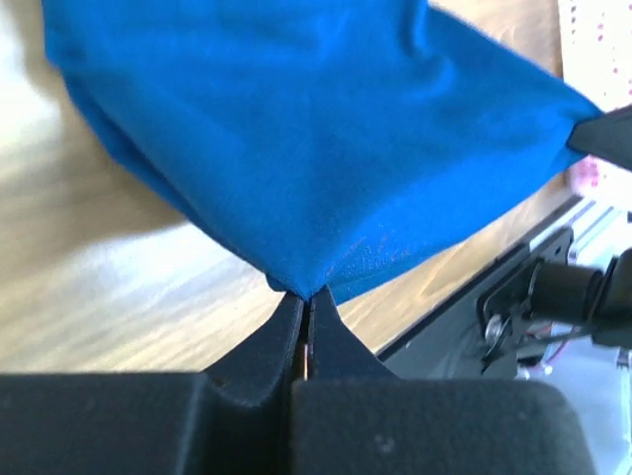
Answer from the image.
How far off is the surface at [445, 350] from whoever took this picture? ~0.395 metres
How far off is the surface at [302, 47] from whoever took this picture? ~0.254 metres
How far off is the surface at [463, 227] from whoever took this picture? ~0.193 metres
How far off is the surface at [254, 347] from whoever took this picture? ~0.093 metres
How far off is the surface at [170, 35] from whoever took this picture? ~0.212 metres
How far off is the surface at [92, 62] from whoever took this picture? ~0.192 metres
